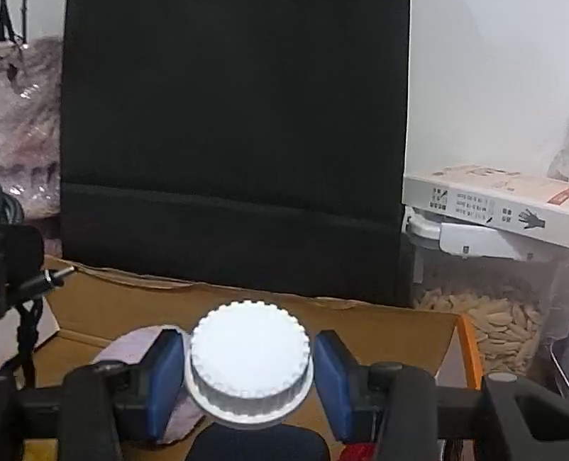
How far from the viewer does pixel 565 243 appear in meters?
0.269

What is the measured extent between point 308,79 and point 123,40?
0.134m

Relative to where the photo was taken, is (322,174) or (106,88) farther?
(106,88)

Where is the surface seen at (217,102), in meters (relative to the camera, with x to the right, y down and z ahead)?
(-0.042, -0.082, 0.326)

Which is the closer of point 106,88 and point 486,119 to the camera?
point 106,88

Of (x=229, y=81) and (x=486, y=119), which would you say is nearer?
(x=229, y=81)

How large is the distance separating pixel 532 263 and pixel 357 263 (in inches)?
4.51

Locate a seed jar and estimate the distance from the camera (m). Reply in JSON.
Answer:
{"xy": [482, 310], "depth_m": 0.330}

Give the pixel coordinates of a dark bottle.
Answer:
(255, 459)

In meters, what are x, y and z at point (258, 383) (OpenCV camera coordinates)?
(-0.006, 0.039, 0.130)

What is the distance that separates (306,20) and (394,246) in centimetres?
14.6

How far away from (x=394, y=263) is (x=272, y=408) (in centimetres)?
20.5

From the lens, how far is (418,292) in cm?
34.4

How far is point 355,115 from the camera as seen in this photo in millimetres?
301

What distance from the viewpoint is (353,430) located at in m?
0.096

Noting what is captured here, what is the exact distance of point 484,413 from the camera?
84 millimetres

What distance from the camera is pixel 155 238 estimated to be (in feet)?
1.187

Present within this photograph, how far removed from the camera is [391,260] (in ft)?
1.048

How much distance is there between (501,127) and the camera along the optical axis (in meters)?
0.391
